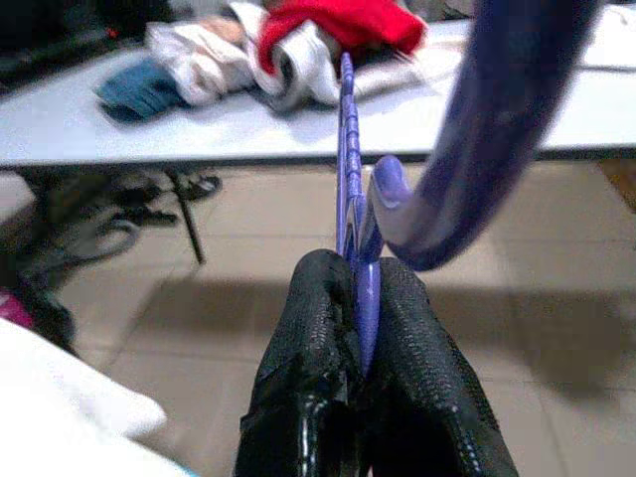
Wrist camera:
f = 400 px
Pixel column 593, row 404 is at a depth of 85 cm.
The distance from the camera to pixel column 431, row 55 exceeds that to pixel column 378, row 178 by 51 cm.
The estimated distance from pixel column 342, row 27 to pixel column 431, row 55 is 18 cm.
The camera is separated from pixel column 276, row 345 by 6 cm.
